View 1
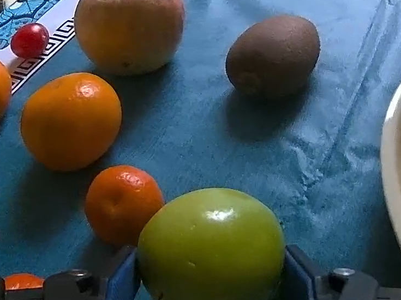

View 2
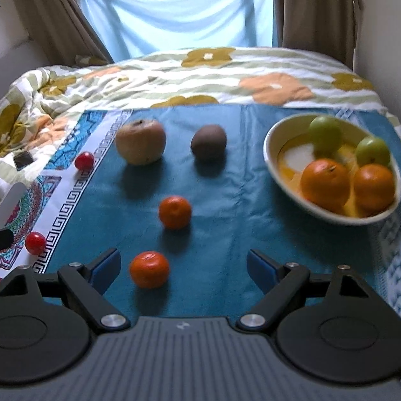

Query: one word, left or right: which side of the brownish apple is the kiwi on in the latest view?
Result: Right.
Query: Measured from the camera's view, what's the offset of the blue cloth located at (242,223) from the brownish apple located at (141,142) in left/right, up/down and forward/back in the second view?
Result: Right 4.7 in; down 3.9 in; back 2.1 in.
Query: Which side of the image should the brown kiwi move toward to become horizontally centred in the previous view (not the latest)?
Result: Left.
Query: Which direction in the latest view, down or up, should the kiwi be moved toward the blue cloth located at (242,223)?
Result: Down.
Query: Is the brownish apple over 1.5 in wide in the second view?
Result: Yes.
